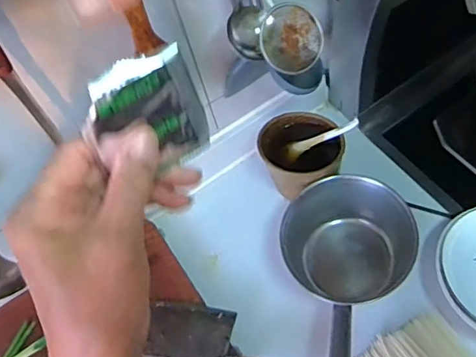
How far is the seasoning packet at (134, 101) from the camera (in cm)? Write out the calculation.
Endpoints: (82, 128), (208, 128)
True size ≈ 7.1 cm
Size in pixels = 208 - 82 = 126 px
Focal length ≈ 520 px
Distance = focal length × true size / size in pixels = 520 × 7.1 / 126 = 29.3 cm
